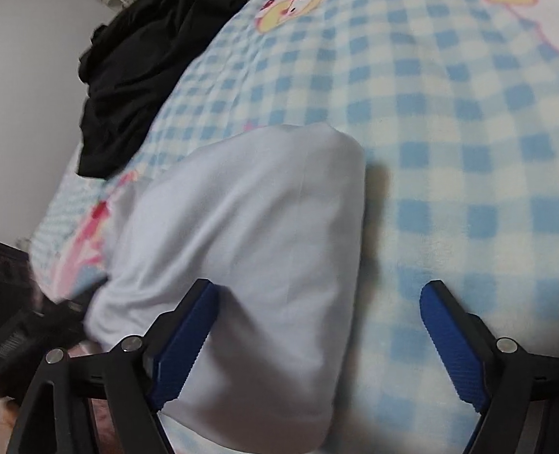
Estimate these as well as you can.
From the camera's point of view, which is nearer: the point at x=141, y=359 or the point at x=261, y=158?
Answer:
Should be the point at x=141, y=359.
I want the one farther from the camera, the point at x=384, y=400 or the point at x=145, y=65.
Answer:
the point at x=145, y=65
Tell me the distance from the viewpoint to the point at x=356, y=452. Use m.
Answer:
0.092m or so.
Give me the depth of the point at x=524, y=102. Use m.
Answer:
Its depth is about 0.085m.
Guess how far the point at x=279, y=407 is from the lens. Use m.
Answer:
Roughly 0.101m from the viewpoint.
